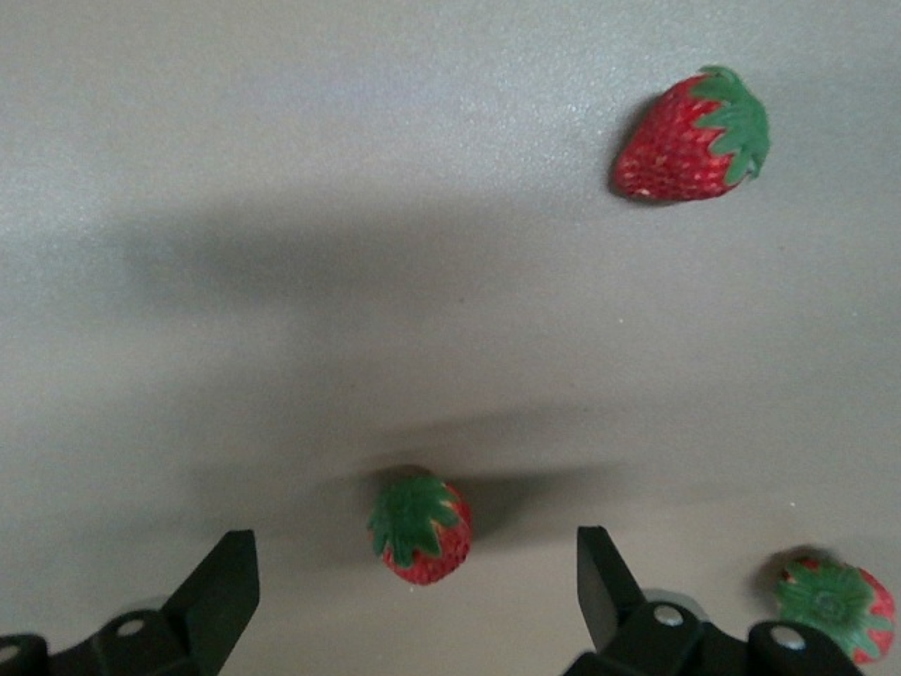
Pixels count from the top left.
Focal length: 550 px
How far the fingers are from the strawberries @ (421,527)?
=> Approx. 0.8 cm.
